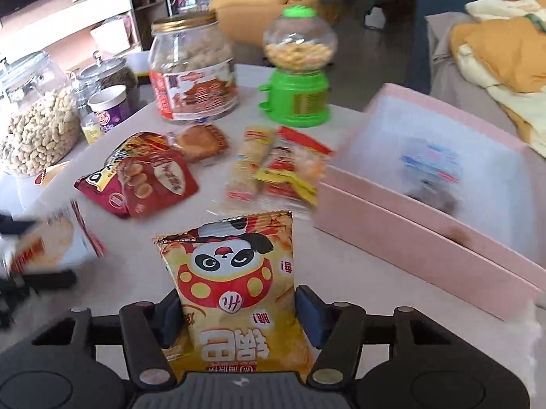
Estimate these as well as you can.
For an observer way out past the green candy dispenser and the purple cup, facing the camera, which would be the background object, the purple cup or the green candy dispenser? The green candy dispenser
Would pushing the peanut jar at (33, 117) to the left, as seen from the camera, move it toward the round cake packet at (202, 142)? No
With x counting up from the image's left edge, would assigning the green candy dispenser's x to the round cake packet at (202, 142) by mistake give an x that is too large or too small? Too large
Looking at a see-through print of this image from behind, is the green candy dispenser to the left or right of the red-labelled jar at (192, 70)? Left
If the red-labelled jar at (192, 70) were picked up and set down right beside the purple cup, would it have moved mostly toward the camera or away from the camera? Away from the camera
Split the photo with one vertical cut so the peanut jar at (33, 117) and the red-labelled jar at (192, 70) land in different parts: is the peanut jar at (33, 117) in the right or left part? Left
